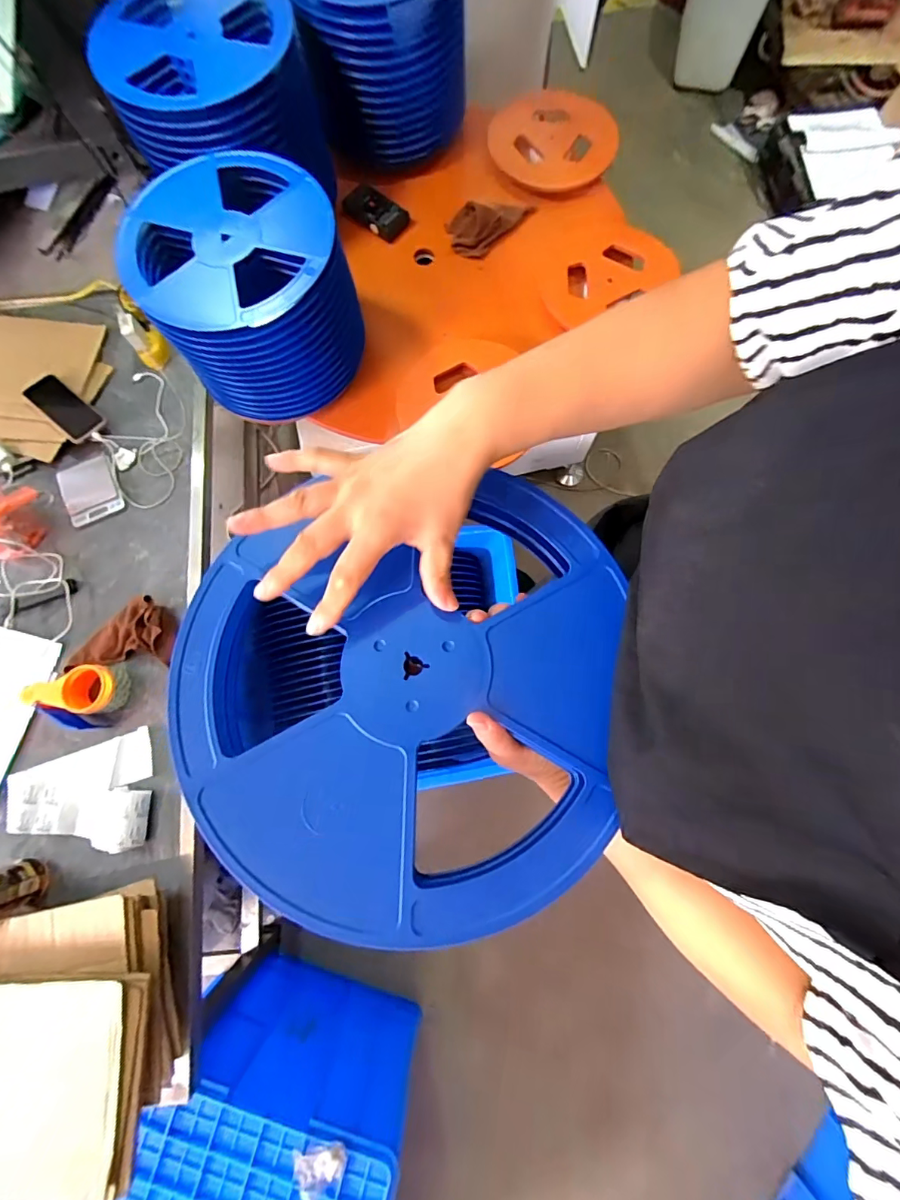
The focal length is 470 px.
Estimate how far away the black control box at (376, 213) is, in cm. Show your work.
Edge pixels: (347, 193), (403, 233)
Real span ≈ 14.4 cm
Span in the image = √((403 − 347)² + (233 − 193)²) = 69 px
Distance = focal length × real span ÷ span in the image = 470 × 14.4 ÷ 69 = 98.1 cm
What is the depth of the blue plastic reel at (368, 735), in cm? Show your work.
Edge pixels: (488, 475), (485, 938)
Real span ≈ 31.5 cm
Span in the image = √((488 − 485)² + (938 − 475)²) = 463 px
Distance = focal length × real span ÷ span in the image = 470 × 31.5 ÷ 463 = 32.0 cm
